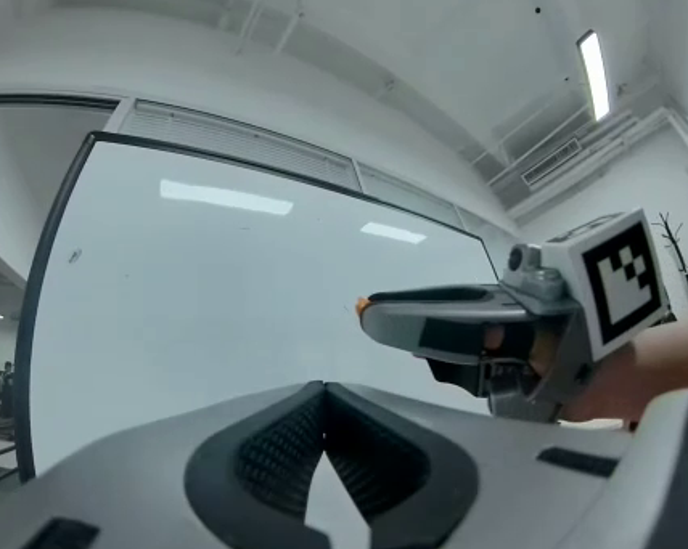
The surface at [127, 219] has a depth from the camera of 23.8 centimeters.
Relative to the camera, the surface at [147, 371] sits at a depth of 20.2 centimeters.
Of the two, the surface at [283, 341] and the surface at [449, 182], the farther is the surface at [449, 182].
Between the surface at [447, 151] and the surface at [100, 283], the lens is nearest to the surface at [100, 283].
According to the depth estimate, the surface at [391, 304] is 16.1 centimeters from the camera.
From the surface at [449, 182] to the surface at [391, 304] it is 234.9 centimeters.
